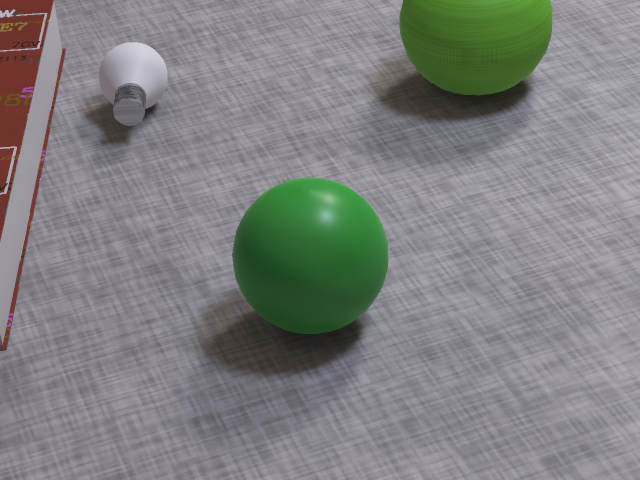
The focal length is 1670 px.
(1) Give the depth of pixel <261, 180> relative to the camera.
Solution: 70.4cm.
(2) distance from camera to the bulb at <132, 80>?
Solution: 73.5cm.
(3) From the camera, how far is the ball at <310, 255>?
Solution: 58.0cm.
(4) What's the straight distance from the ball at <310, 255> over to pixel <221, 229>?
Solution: 10.4cm.
